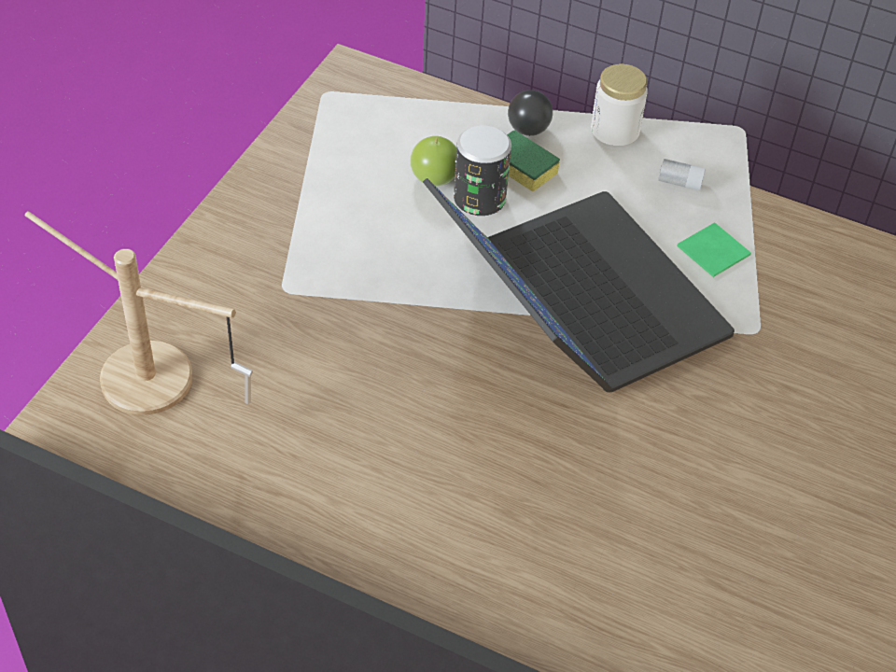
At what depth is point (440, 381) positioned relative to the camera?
1865mm

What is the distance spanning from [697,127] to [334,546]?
903 mm

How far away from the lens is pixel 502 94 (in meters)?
2.687

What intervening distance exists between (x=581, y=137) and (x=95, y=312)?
3.684 ft

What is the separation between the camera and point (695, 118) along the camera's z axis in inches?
99.47

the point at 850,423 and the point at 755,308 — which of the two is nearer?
the point at 850,423

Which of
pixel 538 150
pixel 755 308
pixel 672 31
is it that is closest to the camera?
pixel 755 308

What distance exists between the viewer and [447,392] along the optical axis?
185.4 centimetres

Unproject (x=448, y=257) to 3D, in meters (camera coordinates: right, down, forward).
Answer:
(0.001, -0.108, 2.006)

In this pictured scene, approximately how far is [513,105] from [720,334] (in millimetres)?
474

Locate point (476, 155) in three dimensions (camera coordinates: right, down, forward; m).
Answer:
(0.038, -0.243, 1.979)

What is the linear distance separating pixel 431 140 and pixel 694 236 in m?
0.391

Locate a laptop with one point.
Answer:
[599, 288]

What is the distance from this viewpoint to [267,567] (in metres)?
1.548

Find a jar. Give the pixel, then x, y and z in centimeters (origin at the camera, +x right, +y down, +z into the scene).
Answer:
(619, 105), at (24.4, -33.0, 210.1)

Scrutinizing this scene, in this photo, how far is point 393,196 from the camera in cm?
207.8

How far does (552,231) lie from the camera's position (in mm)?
2029

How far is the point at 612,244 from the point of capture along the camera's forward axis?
2.019 m

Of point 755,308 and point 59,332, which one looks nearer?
point 755,308
